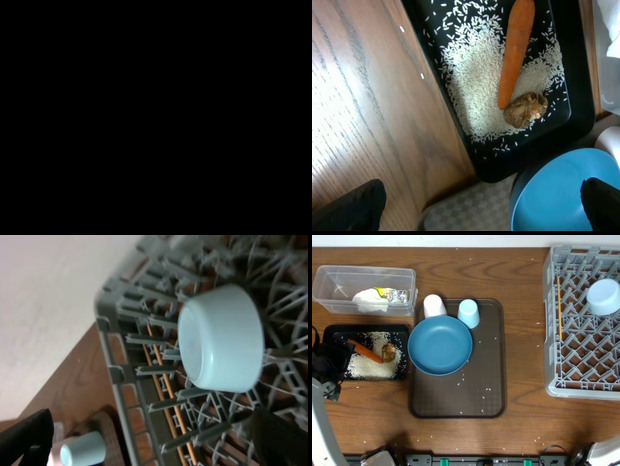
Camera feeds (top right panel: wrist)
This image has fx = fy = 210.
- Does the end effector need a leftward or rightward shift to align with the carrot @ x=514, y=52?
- Right.
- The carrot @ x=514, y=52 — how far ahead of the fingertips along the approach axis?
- 184 mm.
